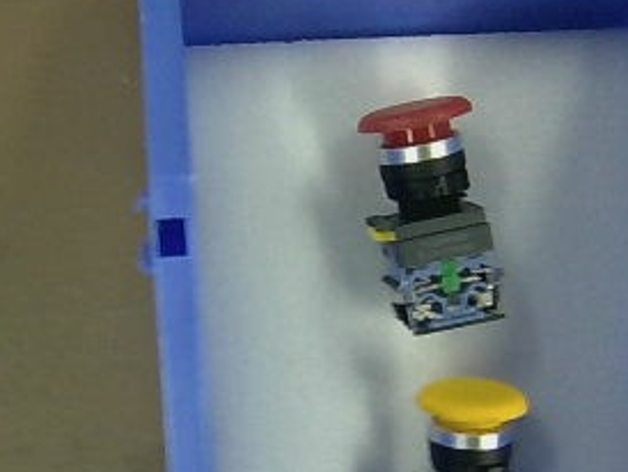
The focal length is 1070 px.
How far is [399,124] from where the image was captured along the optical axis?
14.64 inches

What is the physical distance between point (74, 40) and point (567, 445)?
0.246 metres

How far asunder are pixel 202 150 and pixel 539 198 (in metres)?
0.126

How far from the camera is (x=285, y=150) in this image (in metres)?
0.396

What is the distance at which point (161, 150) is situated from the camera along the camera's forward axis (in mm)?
288

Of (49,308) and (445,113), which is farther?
(49,308)

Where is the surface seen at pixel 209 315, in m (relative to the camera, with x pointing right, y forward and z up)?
(-0.039, 0.397, -0.030)

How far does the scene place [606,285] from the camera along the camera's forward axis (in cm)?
41.9

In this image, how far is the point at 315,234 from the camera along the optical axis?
0.401 meters

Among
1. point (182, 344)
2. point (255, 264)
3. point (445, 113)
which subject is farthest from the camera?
point (255, 264)

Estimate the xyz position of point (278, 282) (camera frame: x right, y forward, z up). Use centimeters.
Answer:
(-1.3, 40.0, -1.8)

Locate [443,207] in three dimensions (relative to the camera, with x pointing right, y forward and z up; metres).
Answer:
(0.044, 0.376, 0.010)

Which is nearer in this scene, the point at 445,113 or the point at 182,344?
the point at 182,344

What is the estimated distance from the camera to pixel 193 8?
0.366 meters

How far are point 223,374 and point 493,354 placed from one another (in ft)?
0.336

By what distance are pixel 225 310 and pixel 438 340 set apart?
0.081 metres

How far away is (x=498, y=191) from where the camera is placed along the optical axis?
0.410 meters

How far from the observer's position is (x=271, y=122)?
394 millimetres

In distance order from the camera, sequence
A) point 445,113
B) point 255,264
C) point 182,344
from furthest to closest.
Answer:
point 255,264, point 445,113, point 182,344

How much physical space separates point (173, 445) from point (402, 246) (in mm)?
120

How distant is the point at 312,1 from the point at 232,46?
1.40 inches

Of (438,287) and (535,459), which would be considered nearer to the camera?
(438,287)

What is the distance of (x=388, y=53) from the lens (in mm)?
399
